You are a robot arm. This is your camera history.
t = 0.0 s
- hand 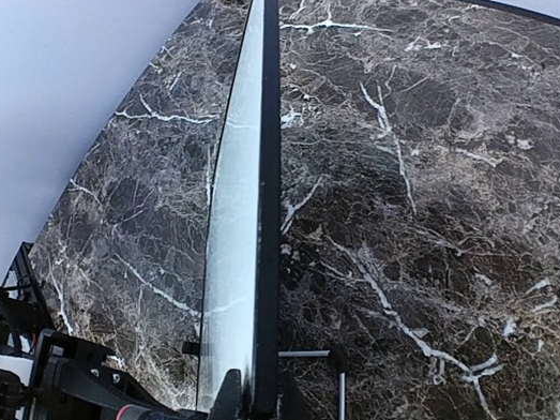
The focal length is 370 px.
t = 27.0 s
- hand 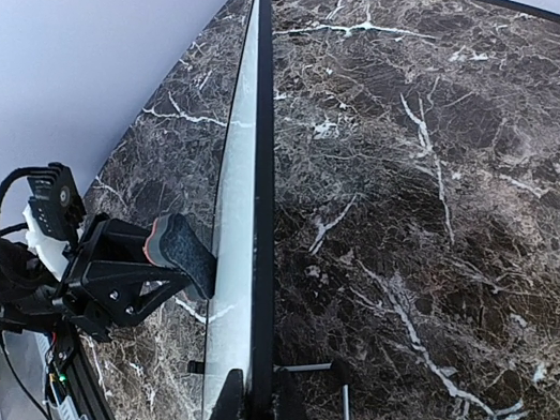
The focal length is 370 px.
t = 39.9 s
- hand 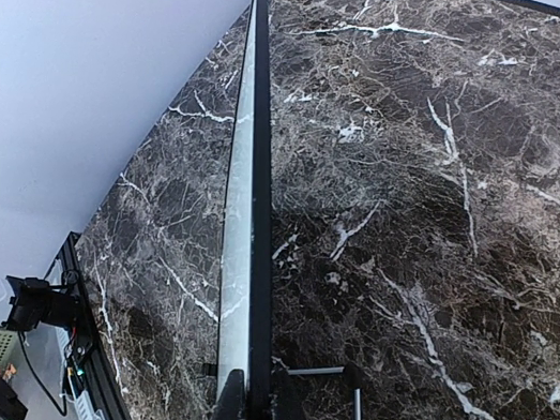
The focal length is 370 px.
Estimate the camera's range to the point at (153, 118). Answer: Looks like 70.2 centimetres.
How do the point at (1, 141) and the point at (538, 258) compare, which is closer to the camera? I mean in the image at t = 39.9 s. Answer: The closer one is the point at (538, 258).
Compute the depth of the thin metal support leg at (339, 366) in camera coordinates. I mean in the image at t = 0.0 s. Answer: Roughly 29.6 centimetres from the viewpoint.
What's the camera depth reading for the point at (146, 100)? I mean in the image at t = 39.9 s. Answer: Looks like 67.5 centimetres.
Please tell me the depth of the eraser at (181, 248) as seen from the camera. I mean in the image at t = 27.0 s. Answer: The depth is 24.9 centimetres.
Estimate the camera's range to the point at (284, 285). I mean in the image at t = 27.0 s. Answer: Somewhere near 35.6 centimetres.
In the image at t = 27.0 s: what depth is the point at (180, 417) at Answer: The depth is 35.6 centimetres.
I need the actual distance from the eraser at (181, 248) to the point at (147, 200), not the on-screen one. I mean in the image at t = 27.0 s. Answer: That's roughly 31.1 centimetres.
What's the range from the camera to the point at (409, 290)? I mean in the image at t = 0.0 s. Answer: It's 29.5 centimetres away.
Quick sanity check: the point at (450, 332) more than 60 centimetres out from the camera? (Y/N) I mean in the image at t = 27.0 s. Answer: N
